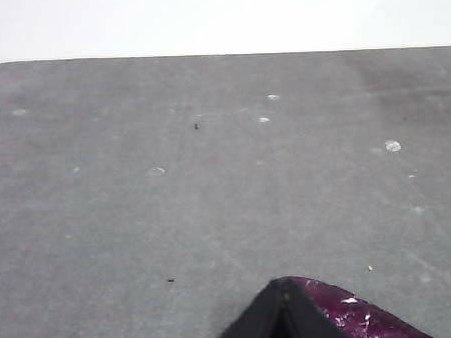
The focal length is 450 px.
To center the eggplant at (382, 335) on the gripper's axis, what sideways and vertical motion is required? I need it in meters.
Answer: Right: 0.046 meters / down: 0.061 meters
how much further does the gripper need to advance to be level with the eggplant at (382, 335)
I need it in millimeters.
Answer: About 72 millimeters
